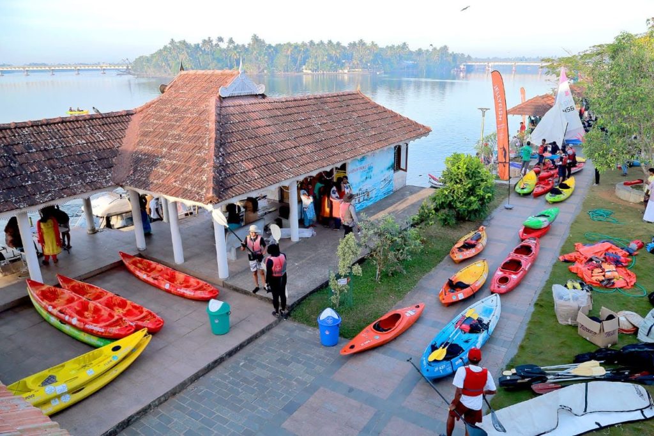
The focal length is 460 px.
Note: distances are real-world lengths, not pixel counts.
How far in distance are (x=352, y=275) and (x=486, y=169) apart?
716cm

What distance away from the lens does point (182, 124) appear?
14.3 m

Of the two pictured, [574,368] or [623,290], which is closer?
[574,368]

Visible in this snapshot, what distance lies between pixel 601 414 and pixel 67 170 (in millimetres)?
13258

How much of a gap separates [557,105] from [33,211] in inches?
914

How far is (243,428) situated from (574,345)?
6.65 m

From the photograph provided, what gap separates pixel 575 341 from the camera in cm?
945

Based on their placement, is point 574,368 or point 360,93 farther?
point 360,93

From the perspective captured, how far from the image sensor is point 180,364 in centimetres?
923

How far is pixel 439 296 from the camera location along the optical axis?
11766mm

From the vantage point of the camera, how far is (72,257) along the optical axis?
14070mm

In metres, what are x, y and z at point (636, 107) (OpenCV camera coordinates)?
(11.33, -4.06, 16.91)

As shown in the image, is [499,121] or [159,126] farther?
[499,121]

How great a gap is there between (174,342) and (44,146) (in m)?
6.95

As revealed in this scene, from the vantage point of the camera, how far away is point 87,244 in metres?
15.0

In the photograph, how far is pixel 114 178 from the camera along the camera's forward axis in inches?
520

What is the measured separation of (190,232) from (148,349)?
21.6 ft

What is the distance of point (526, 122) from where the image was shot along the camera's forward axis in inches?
1684

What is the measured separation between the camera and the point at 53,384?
8.02m

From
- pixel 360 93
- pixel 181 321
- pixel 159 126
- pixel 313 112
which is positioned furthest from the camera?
pixel 360 93

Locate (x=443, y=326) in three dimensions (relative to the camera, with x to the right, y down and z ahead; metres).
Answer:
(2.66, 2.47, 10.53)

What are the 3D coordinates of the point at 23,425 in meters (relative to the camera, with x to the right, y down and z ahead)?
(-3.51, 2.40, 5.34)

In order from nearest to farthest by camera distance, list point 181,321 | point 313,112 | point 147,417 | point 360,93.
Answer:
1. point 147,417
2. point 181,321
3. point 313,112
4. point 360,93
